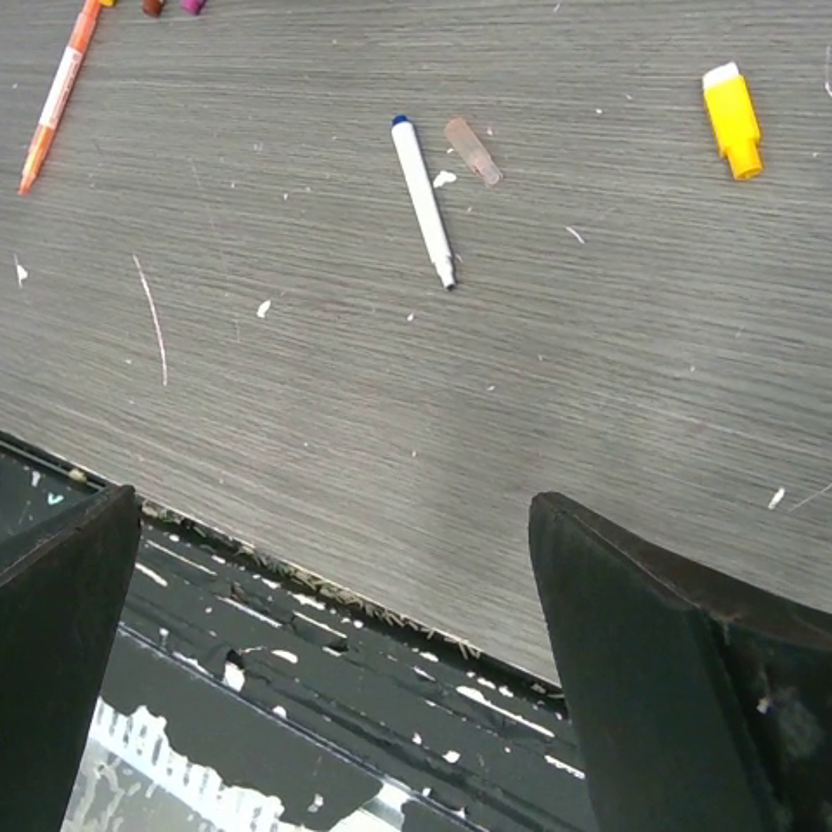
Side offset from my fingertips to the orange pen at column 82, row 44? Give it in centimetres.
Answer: The lateral offset of the orange pen at column 82, row 44 from the gripper fingertips is 15.5 cm to the left.
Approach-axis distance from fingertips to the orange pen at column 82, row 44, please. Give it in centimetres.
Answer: Measured along the approach axis, the fingertips are short of the orange pen at column 82, row 44 by 35.7 cm.
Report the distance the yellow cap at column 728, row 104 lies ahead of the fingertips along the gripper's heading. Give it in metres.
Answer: The remaining forward travel before the fingers are even with the yellow cap at column 728, row 104 is 0.161 m.
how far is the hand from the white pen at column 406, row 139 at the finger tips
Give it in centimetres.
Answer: The straight-line distance between the gripper tips and the white pen at column 406, row 139 is 21.4 cm.
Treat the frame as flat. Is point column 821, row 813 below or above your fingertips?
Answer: In the frame, point column 821, row 813 is below the fingertips.
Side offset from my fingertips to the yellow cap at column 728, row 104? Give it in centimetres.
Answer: The left-right offset of the yellow cap at column 728, row 104 with respect to the end effector is 14.1 cm to the right.
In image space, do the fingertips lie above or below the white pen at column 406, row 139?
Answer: The fingertips appear below the white pen at column 406, row 139 in the image.
